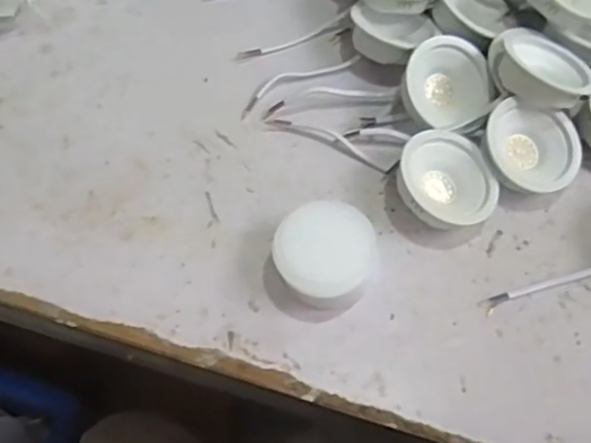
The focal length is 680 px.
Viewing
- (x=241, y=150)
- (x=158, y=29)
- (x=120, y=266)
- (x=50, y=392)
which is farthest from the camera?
(x=50, y=392)

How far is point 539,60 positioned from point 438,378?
24.0cm

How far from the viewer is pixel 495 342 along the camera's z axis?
436 mm

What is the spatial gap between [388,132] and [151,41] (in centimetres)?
20.7

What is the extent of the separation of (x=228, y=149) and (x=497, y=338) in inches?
9.01

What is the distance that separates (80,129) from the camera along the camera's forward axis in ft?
1.669

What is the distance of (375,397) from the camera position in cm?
41.6

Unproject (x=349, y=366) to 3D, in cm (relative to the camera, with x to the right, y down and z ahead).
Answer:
(3.3, 9.1, 42.4)

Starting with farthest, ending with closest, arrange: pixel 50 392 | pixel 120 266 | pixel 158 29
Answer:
pixel 50 392
pixel 158 29
pixel 120 266

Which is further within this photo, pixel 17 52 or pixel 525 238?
pixel 17 52

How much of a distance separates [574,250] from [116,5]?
1.339ft

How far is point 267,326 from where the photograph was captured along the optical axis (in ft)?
1.432

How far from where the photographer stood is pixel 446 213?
1.477ft

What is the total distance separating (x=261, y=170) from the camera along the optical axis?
0.492 m

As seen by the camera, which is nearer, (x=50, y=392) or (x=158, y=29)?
(x=158, y=29)

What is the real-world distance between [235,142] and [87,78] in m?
0.133

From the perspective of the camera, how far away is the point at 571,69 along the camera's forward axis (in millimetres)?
492

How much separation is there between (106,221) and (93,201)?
20 mm

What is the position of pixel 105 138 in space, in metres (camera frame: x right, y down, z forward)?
(-0.141, -0.062, 0.505)

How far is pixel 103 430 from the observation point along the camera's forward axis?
0.581m

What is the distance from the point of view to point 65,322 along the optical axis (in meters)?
0.436

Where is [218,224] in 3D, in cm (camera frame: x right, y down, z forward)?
(-5.4, 0.2, 47.1)

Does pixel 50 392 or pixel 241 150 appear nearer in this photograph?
pixel 241 150
